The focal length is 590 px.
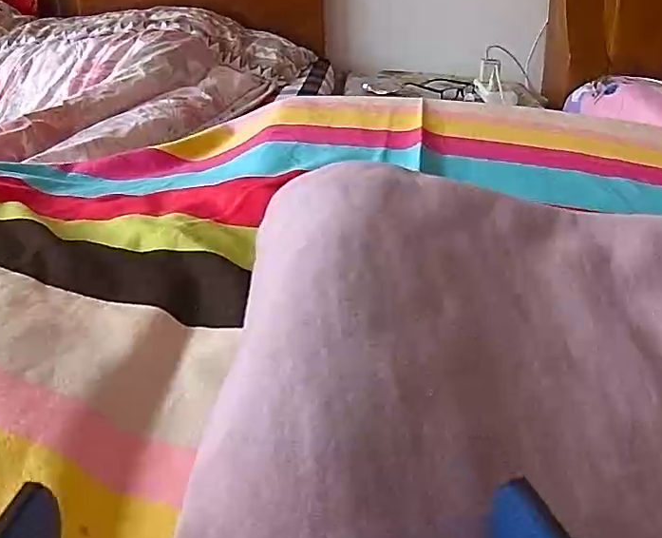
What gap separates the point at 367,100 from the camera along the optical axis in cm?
50.0

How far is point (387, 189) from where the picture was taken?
202 mm

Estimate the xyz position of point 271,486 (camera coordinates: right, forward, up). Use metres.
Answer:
(-0.012, 0.114, -0.044)

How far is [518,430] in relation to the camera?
139mm

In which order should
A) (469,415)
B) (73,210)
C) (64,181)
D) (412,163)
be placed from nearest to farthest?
1. (469,415)
2. (73,210)
3. (412,163)
4. (64,181)

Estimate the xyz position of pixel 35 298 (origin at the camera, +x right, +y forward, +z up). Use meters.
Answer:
(-0.123, 0.224, -0.011)

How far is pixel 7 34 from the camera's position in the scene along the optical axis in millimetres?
1246

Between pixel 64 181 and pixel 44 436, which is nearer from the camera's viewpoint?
pixel 44 436

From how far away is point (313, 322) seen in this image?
0.15 m

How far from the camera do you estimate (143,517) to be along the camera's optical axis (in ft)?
0.51

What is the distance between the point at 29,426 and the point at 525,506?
0.490 ft

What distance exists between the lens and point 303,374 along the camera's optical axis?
136 millimetres

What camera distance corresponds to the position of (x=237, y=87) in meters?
1.17

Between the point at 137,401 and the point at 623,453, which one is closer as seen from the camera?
the point at 623,453

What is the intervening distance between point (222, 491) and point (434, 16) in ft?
5.09

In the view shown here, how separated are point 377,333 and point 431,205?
0.228 ft

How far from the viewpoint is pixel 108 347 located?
0.21m

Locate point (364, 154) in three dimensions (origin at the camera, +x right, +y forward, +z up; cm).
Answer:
(2.3, 38.7, 7.7)

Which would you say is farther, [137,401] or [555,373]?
[137,401]

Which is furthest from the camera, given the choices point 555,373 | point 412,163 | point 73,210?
point 412,163

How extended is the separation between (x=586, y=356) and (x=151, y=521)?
13.9 centimetres

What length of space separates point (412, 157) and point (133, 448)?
0.27m

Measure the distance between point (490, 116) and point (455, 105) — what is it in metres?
0.03
